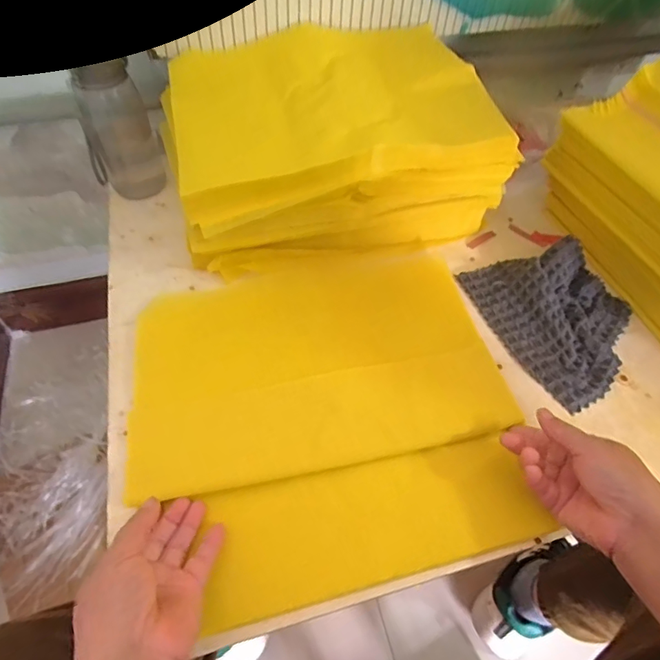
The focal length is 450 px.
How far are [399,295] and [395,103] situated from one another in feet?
0.690

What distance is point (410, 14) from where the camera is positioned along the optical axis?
0.625 m

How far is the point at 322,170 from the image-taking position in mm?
449

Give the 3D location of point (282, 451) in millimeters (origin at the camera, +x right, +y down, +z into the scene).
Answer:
(-43, 112, 416)

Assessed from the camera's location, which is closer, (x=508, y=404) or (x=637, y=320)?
(x=508, y=404)

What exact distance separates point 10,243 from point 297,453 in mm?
747

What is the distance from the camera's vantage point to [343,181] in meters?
0.463

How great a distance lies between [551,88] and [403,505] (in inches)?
34.63

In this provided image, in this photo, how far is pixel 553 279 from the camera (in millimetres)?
516

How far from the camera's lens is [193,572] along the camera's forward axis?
33.1cm

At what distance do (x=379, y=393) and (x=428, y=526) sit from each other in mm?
127

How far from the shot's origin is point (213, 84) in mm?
525

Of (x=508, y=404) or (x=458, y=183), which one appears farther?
(x=458, y=183)

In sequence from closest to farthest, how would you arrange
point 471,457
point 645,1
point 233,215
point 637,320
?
point 471,457, point 233,215, point 637,320, point 645,1

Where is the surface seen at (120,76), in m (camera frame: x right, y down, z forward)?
(-0.245, -0.296, 0.528)

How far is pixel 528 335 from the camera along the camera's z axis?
1.614 feet

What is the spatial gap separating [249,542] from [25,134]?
698 mm

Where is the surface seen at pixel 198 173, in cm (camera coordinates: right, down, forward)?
(-12.7, -15.1, 43.9)

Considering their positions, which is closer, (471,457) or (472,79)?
(471,457)

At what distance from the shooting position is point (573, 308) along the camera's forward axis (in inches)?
19.91

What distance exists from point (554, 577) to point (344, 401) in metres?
0.376

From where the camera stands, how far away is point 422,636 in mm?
685

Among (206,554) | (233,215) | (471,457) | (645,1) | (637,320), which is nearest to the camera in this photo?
(206,554)
